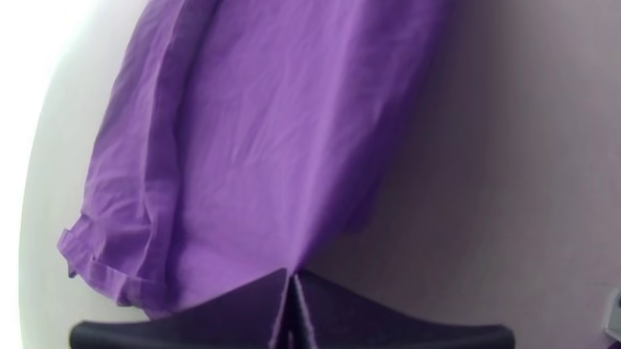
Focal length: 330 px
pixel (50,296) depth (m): 0.29
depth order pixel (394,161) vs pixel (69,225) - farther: pixel (69,225)
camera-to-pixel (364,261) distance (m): 0.17
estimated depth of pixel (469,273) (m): 0.15
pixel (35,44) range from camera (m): 0.40
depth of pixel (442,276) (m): 0.16
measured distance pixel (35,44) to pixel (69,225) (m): 0.40
